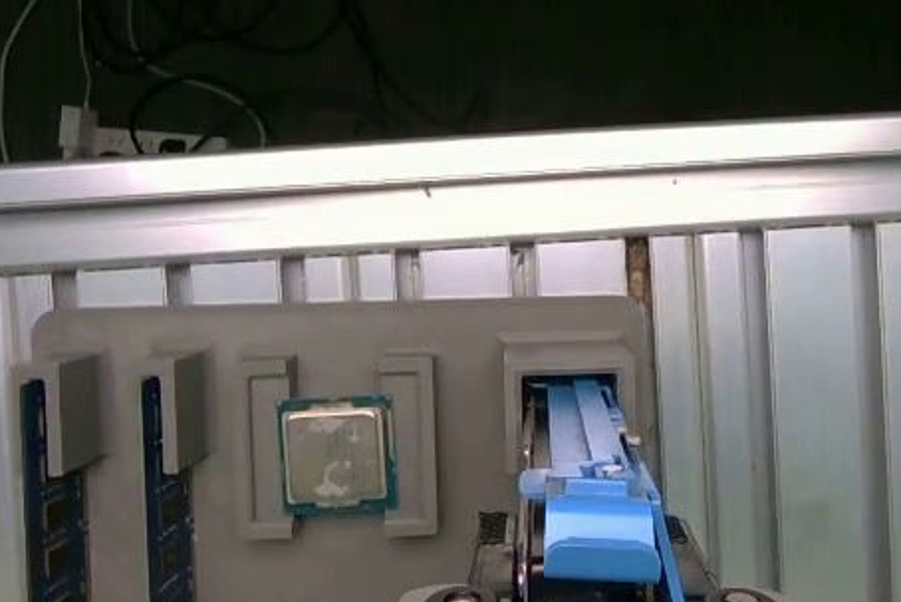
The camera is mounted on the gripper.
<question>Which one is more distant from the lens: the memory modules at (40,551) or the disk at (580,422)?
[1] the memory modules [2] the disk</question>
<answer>[1]</answer>
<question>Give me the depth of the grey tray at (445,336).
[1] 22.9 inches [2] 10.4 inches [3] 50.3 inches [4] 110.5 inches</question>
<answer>[2]</answer>
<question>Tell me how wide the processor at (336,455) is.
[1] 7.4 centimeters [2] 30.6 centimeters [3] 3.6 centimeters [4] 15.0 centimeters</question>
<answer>[3]</answer>
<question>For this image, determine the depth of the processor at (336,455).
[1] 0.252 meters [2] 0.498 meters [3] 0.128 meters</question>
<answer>[1]</answer>
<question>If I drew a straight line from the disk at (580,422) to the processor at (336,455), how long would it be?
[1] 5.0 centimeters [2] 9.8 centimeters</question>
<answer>[2]</answer>
